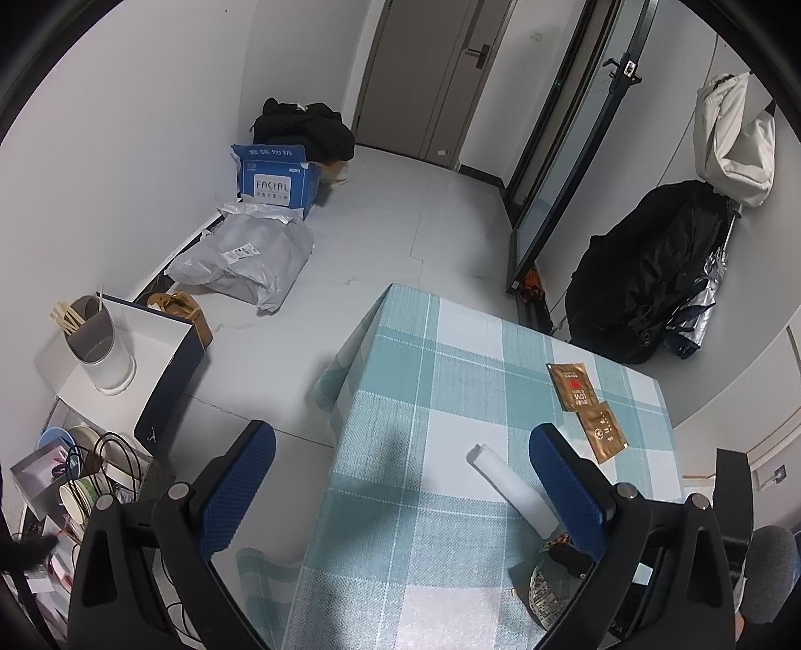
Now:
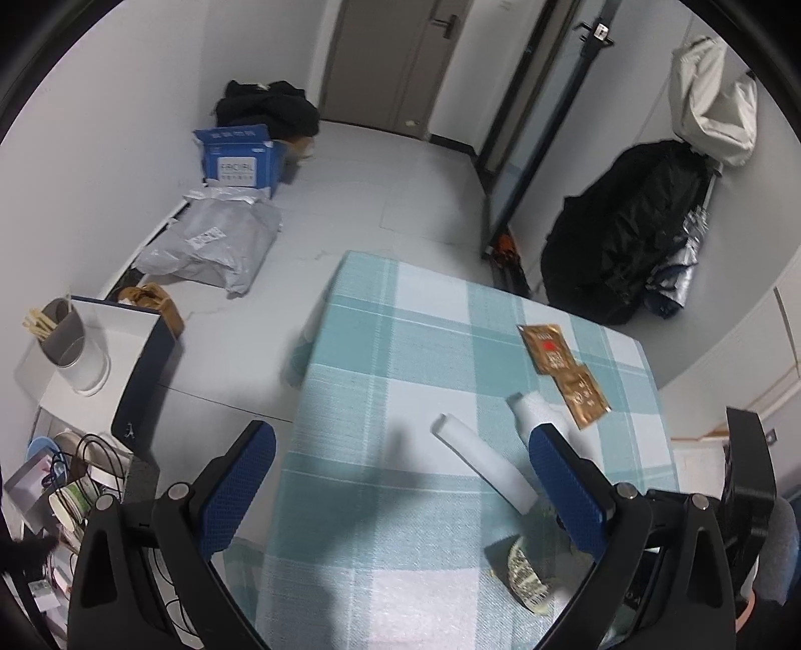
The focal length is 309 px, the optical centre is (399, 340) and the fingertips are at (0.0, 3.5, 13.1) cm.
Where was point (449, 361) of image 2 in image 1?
[484, 395]
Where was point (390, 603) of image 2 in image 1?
[418, 618]
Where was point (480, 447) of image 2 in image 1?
[510, 476]
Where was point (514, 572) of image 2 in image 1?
[533, 592]
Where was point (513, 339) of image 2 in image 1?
[542, 377]
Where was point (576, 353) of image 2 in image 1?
[599, 392]
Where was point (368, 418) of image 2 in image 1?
[410, 445]
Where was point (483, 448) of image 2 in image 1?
[513, 477]
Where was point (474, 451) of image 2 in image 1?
[504, 480]
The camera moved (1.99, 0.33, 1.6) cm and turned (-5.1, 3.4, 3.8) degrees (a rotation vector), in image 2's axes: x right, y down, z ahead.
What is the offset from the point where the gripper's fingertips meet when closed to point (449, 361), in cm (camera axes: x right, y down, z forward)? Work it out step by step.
Same point in image 1: (484, 395)
Lens distortion: too large to triangulate
Depth by eye ≈ 24.9 cm
Right of the camera = (x − centre x) × depth ÷ focal length = (449 − 399) × 24.9 ÷ 309 = 4.0 cm
Down from the camera = (y − centre y) × depth ÷ focal length = (361 − 340) × 24.9 ÷ 309 = 1.7 cm
From the fingertips = (right, down, depth) − fingertips = (4.0, 1.7, 24.9) − (0.0, 3.5, 13.1) = (4.0, -1.8, 11.8) cm
Between the fingers? no
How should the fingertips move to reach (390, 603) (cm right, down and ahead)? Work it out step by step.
Same point in image 1: (418, 618)
Lens distortion: too large to triangulate
Depth by eye ≈ 13.3 cm
Right of the camera ≈ -0.5 cm
Down from the camera ≈ 15.6 cm
From the fingertips = (right, down, depth) − fingertips = (-0.5, 15.6, 13.3) − (0.0, 3.5, 13.1) = (-0.5, 12.1, 0.2) cm
Between the fingers? no
